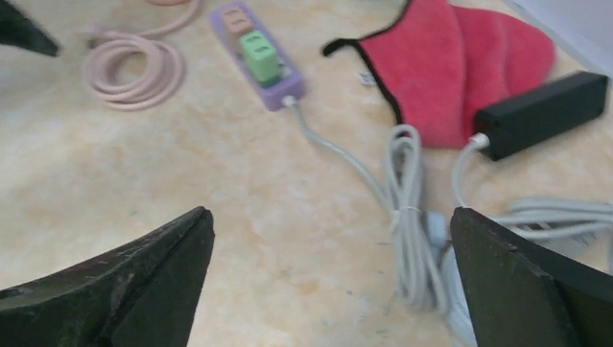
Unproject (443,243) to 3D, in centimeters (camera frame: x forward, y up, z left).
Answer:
(36.8, -6.4, -12.5)

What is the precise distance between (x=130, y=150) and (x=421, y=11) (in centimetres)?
37.5

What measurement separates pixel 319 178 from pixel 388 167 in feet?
0.250

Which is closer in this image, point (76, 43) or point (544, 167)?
point (544, 167)

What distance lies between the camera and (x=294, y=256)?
15.95 inches

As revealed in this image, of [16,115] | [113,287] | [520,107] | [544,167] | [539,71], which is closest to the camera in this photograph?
[113,287]

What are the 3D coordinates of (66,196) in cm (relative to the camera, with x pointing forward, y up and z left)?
(45.8, -2.3, 24.9)

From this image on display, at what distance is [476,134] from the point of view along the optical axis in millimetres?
411

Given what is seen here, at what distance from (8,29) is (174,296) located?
272mm

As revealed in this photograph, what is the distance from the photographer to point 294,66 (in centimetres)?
47.3

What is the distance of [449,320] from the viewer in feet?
1.123

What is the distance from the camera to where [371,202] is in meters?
0.423

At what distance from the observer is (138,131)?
48.8 cm

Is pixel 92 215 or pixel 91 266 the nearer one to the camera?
pixel 91 266

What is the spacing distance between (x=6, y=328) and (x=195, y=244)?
73 mm

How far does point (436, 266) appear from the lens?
1.182 ft

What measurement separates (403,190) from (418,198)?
1.6 cm

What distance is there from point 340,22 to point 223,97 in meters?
0.185

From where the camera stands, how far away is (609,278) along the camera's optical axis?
0.080 m

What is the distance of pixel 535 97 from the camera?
0.397 metres

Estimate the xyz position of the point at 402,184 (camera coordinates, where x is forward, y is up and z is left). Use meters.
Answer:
(0.388, -0.010, -0.091)

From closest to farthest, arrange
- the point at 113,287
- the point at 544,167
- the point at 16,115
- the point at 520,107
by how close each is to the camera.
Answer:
the point at 113,287
the point at 520,107
the point at 544,167
the point at 16,115

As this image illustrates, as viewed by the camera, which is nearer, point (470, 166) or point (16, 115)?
point (470, 166)
